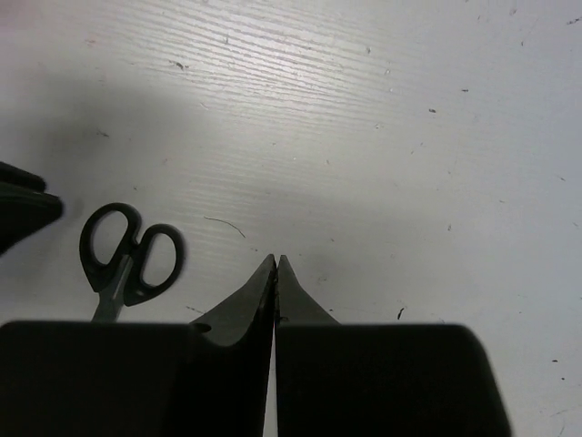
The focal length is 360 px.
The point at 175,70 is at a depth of 21 centimeters.
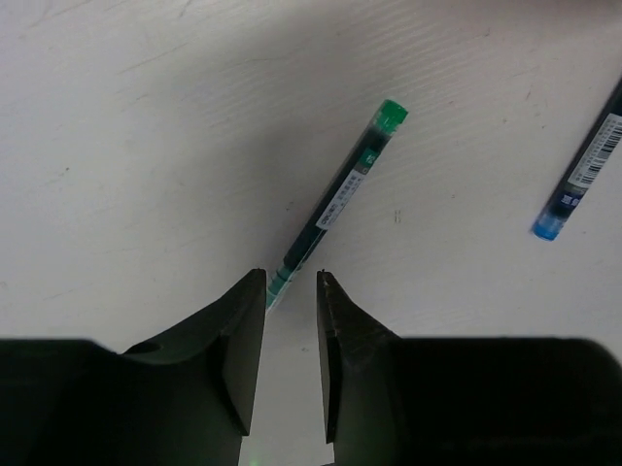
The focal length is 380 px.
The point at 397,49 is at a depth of 13 centimeters.
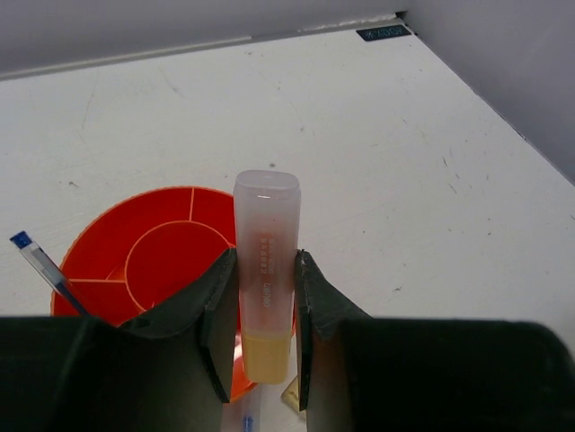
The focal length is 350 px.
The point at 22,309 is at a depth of 28 centimeters.
